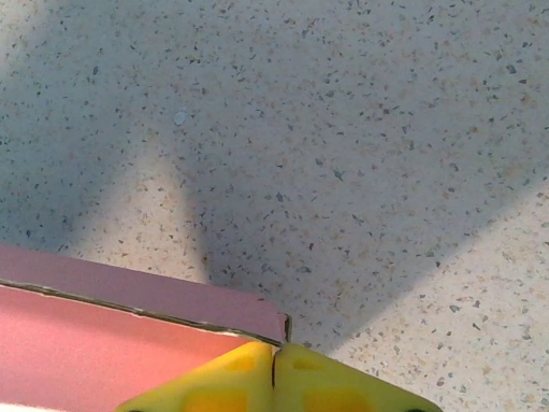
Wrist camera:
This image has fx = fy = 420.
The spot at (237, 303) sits 4 inches from the camera.
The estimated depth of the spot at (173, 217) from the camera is 9 inches.
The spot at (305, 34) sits 9 inches from the camera.
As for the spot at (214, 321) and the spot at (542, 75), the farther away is the spot at (542, 75).
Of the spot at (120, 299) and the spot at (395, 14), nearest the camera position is the spot at (120, 299).
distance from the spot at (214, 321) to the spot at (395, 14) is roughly 7 inches
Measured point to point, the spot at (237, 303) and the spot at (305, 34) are 6 inches apart.
